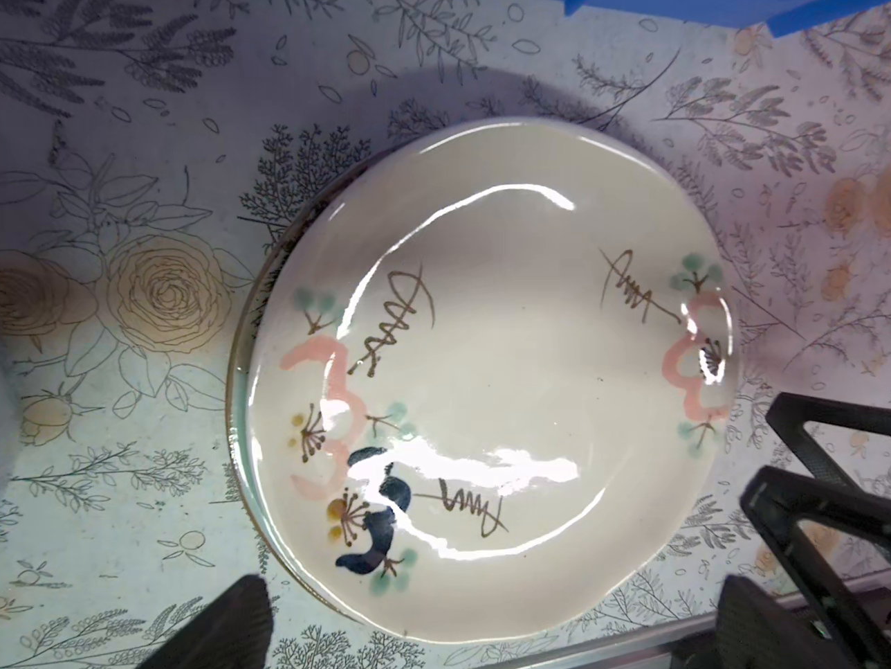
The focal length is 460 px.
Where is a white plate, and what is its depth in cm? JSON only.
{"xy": [494, 379], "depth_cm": 19.3}
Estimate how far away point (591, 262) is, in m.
0.192
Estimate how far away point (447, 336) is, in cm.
18.1
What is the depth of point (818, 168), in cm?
24.0
